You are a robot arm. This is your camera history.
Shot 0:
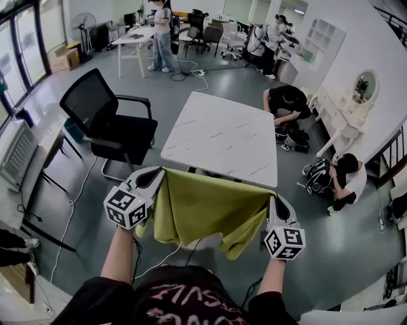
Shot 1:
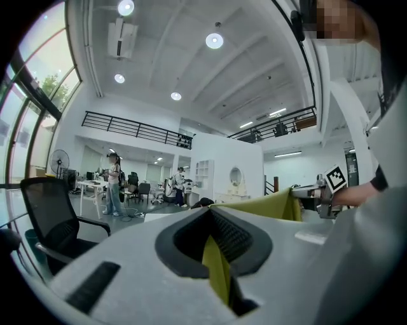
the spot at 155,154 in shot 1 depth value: 4.93 m
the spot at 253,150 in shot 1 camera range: 2.45 m
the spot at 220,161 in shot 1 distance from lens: 3.43 m
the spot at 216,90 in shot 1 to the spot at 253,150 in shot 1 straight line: 4.69 m
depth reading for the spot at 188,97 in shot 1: 5.43 m
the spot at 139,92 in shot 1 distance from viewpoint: 3.93 m
